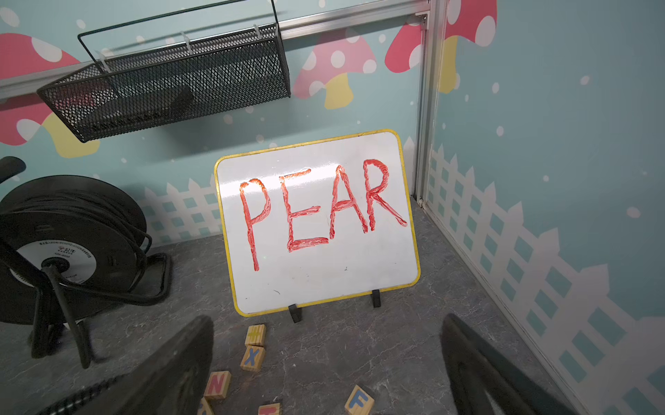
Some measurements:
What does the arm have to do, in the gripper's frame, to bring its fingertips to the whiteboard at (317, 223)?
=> left 22 mm, down 142 mm, forward 311 mm
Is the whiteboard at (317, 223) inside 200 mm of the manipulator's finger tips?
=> no
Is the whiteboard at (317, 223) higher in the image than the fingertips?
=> yes
